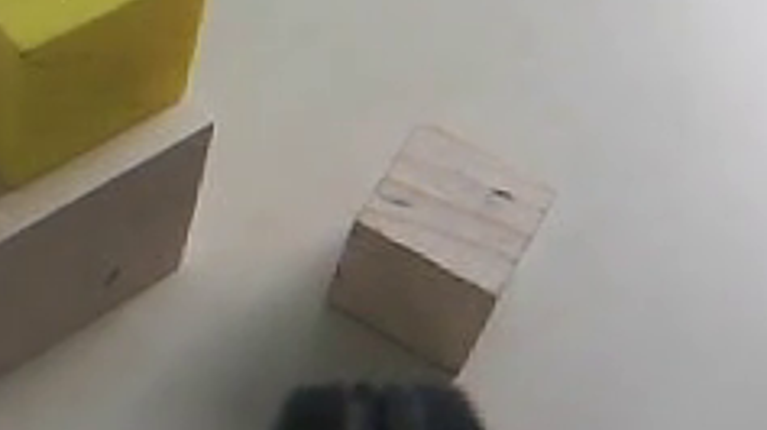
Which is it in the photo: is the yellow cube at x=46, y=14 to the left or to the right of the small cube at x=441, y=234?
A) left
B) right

A)

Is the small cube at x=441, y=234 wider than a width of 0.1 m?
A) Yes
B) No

B)

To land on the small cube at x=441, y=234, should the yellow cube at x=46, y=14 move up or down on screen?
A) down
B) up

A)

